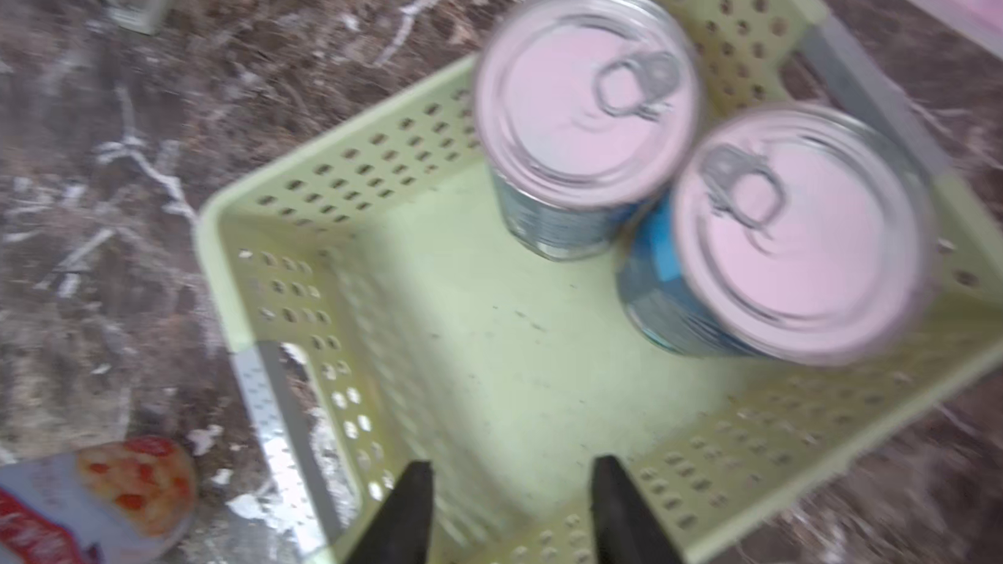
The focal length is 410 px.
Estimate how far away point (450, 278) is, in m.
0.257
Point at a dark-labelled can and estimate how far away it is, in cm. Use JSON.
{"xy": [587, 81], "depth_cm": 14.8}
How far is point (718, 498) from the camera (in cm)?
16.7
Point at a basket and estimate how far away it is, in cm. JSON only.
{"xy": [473, 351], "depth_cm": 24.7}
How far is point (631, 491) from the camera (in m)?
0.082
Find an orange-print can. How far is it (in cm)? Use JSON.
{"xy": [41, 530], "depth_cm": 17.3}
